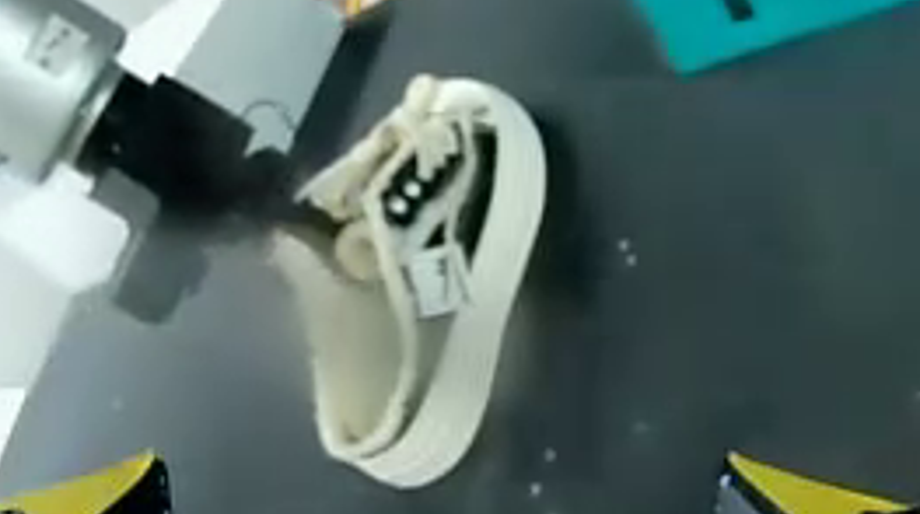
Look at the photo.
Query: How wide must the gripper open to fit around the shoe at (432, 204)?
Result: 13.3cm
